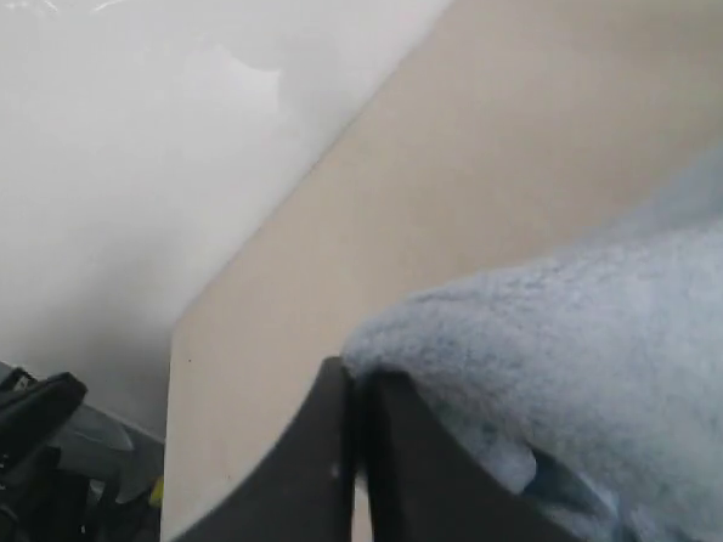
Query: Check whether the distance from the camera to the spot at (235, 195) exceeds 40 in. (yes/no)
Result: No.
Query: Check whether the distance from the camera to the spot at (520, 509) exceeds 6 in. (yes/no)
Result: No.
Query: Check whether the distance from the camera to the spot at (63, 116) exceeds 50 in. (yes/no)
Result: No.
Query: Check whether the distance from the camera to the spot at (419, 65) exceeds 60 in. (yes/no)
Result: No.
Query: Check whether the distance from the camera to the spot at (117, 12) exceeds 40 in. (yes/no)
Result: No.
